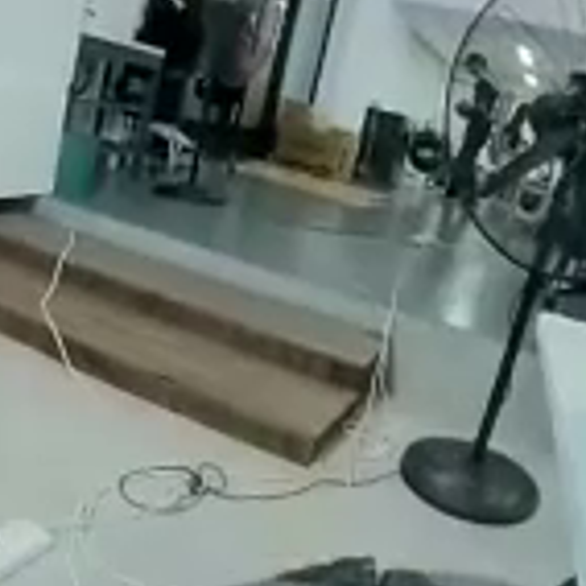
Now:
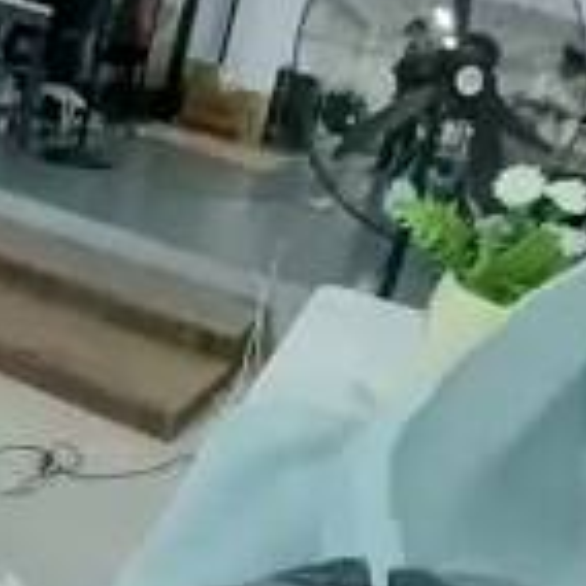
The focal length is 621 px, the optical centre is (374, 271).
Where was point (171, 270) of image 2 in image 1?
[293, 302]
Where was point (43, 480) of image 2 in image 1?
[193, 500]
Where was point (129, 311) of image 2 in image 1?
[260, 341]
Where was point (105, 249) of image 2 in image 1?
[228, 281]
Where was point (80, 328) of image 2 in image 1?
[213, 356]
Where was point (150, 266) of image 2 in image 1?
[273, 298]
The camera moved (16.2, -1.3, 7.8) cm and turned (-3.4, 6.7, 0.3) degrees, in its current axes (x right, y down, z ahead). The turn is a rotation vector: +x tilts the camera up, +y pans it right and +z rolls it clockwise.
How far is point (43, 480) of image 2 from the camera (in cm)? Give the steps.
Match in image 1: (193, 500)
Lens distortion: too large to triangulate
Depth ≈ 124.8 cm
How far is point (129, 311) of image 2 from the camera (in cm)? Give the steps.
Match in image 1: (260, 341)
Lens distortion: too large to triangulate
Depth ≈ 185.4 cm
